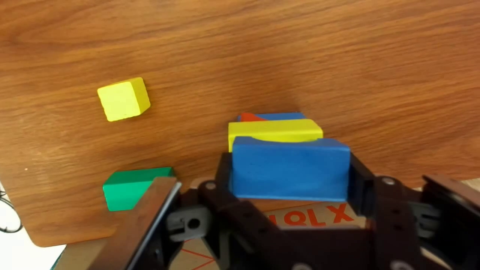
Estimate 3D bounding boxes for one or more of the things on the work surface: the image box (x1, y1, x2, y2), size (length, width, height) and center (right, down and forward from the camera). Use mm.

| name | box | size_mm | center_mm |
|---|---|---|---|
| yellow cube | [98, 77, 150, 122] | [32, 29, 35] | [-98, -34, 243] |

